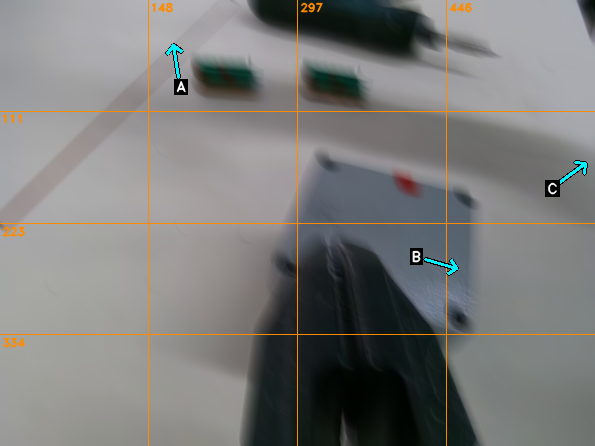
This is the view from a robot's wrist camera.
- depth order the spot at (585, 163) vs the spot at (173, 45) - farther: spot at (173, 45)
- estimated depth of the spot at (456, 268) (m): 0.140
